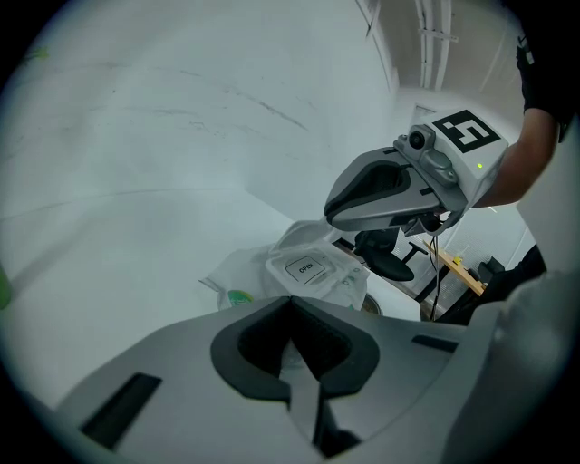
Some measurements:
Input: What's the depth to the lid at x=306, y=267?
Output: Around 0.150 m.
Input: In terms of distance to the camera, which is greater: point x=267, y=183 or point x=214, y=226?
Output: Point x=267, y=183.
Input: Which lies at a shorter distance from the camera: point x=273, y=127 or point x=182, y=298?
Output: Point x=182, y=298.
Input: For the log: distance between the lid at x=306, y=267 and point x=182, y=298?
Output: Around 0.145 m.
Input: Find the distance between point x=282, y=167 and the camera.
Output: Around 0.607 m.
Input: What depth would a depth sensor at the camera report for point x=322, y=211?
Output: Around 1.240 m.
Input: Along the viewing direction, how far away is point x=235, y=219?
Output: Around 0.297 m.
